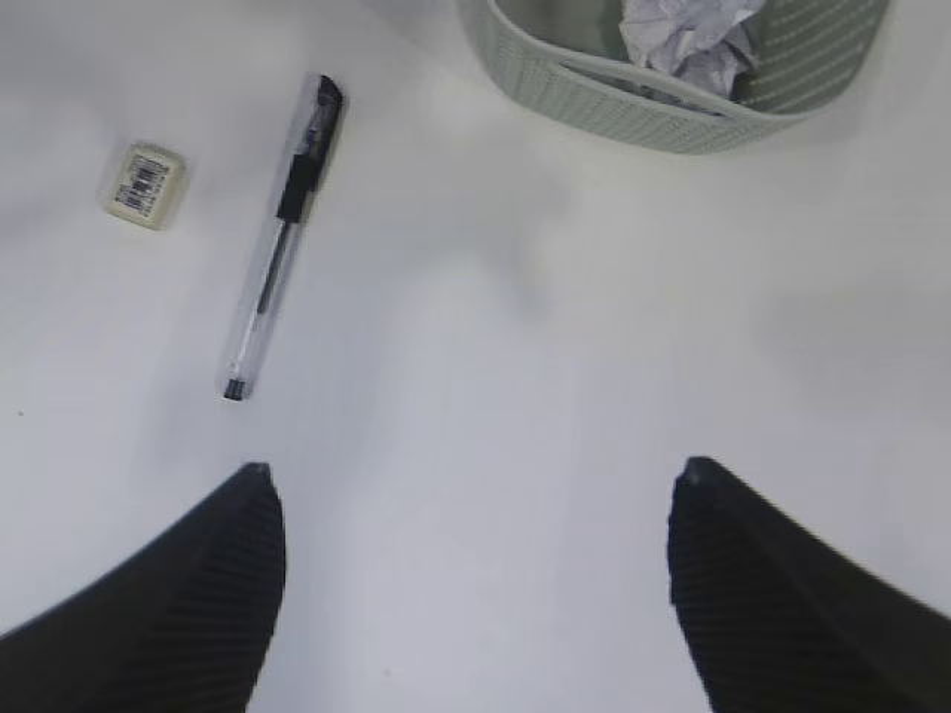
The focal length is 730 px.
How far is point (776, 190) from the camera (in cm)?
35.3
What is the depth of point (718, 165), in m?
0.351
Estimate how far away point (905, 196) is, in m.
0.358
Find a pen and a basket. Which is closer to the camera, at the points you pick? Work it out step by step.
Pen: pixel (278, 238), depth ≈ 32.7 cm
Basket: pixel (595, 88), depth ≈ 26.8 cm
Depths: 26.8 < 32.7
Closer to the camera: basket
